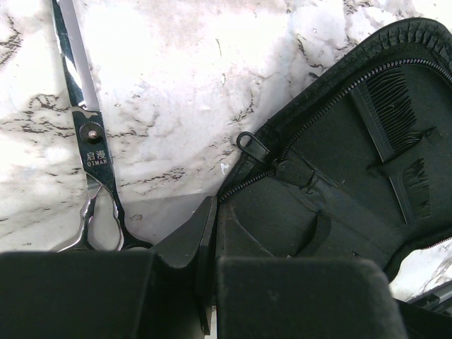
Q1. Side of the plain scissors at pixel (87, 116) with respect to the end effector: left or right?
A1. Going by the photo, left.

